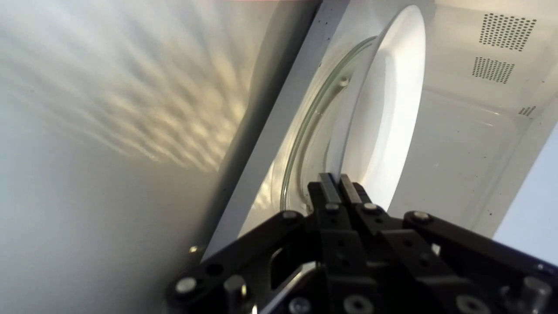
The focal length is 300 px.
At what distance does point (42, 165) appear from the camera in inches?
6.68

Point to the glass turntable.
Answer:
(297, 143)

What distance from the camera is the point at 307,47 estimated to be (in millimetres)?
286

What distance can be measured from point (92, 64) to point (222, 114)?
11.5 cm

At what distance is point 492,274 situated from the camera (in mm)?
97

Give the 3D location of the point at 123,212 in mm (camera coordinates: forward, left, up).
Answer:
(227, 115, -43)

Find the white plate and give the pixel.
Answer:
(405,91)

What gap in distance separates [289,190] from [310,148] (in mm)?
51

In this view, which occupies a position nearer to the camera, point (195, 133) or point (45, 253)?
point (45, 253)

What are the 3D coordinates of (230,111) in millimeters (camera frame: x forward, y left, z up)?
(274, 40, 41)

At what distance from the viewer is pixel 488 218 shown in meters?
0.39

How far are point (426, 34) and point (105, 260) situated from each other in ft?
1.34

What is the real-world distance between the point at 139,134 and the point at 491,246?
0.21 metres

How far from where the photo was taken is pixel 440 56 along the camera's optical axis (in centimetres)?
38.4

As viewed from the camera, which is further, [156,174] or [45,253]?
[156,174]

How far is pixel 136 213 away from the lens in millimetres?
237

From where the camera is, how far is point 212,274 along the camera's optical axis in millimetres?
94

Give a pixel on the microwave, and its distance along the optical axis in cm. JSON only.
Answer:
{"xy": [471, 152], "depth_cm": 43.6}

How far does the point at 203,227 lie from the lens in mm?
315

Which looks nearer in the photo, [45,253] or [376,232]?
[376,232]
